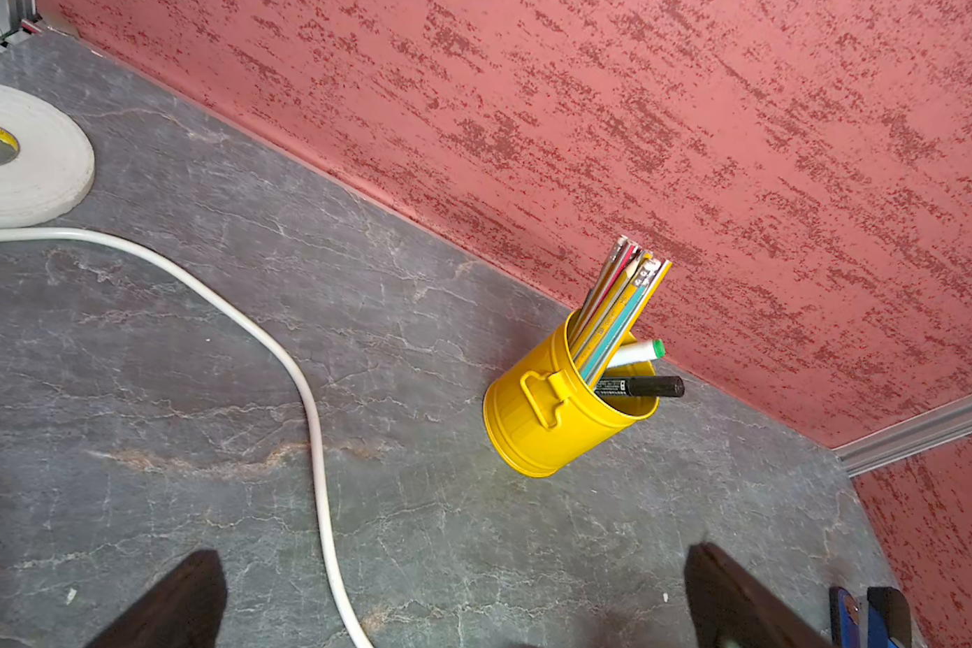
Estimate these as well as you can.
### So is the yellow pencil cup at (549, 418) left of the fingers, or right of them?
Right.

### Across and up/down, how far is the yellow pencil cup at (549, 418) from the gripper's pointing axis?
Right by 0.07 m, down by 0.15 m.

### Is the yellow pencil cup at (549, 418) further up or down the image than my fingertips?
Up.

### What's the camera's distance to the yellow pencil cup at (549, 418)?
0.36 m.

